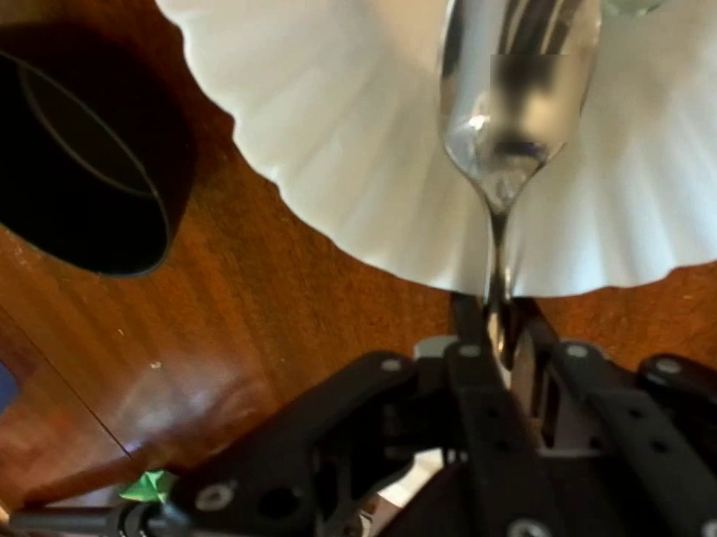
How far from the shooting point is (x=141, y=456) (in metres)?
0.468

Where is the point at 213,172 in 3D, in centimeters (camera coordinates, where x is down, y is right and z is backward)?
(-3.8, -5.7, -22.2)

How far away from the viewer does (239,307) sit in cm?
28.3

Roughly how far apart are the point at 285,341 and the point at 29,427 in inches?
12.92

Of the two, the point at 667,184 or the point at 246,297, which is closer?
the point at 667,184

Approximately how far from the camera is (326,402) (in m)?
0.107

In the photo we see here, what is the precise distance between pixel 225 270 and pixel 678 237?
19.4cm

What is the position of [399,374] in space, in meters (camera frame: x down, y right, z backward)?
(0.022, 0.009, -0.115)

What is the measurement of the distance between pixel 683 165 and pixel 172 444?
40.9cm

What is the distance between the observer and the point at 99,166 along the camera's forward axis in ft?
0.765

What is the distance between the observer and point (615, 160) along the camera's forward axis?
147 millimetres

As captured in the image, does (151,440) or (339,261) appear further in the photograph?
(151,440)

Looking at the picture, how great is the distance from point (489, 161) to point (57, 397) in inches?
15.92

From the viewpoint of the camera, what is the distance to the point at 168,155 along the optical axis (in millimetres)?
189

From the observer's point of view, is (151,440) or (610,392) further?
(151,440)

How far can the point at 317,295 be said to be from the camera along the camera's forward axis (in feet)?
0.854

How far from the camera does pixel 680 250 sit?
135 mm
